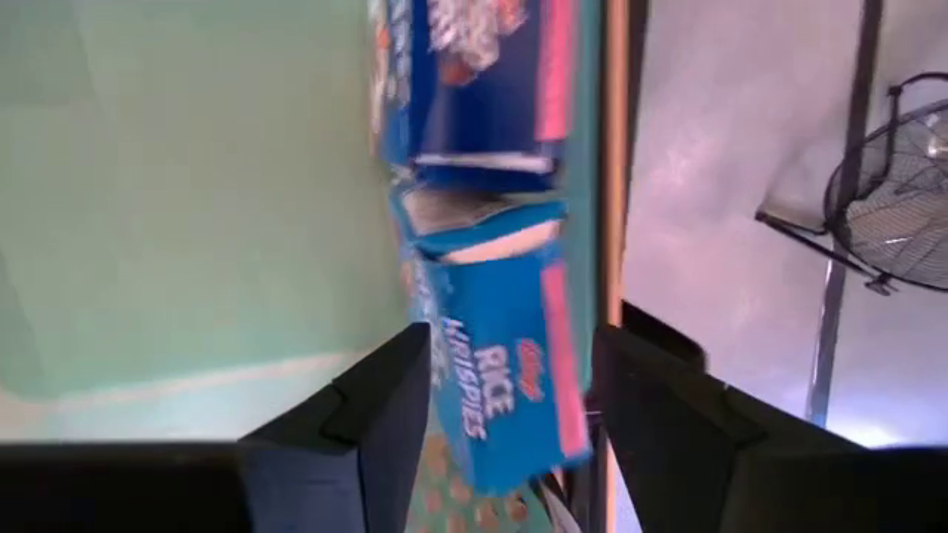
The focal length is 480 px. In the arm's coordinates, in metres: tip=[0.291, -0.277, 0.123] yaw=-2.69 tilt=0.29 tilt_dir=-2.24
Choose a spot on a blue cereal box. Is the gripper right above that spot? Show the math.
Blue cereal box: pixel (489, 356)
Spot straight below the gripper: (500, 325)
Gap right in the picture ≈ -0.002 m
Gap up in the picture ≈ -0.009 m
Picture right, in the arm's axes = (cos(yaw), sin(yaw)) = (cos(-2.69), sin(-2.69)) = (-0.900, -0.436)
Picture up, in the arm's axes = (-sin(yaw), cos(yaw)) = (0.436, -0.900)
Move = gap right * picture right + gap up * picture up = -0.002 * (-0.900, -0.436) + (-0.009) * (0.436, -0.900) = (-0.002, 0.009) m
Target = tip + move = (0.291, -0.277) + (-0.002, 0.009) = (0.289, -0.268) m
Length of the move = sqrt((-0.002)^2 + 0.009^2) = 0.009 m
Lined up (within 0.02 m)? 0.009 < 0.02, so yes
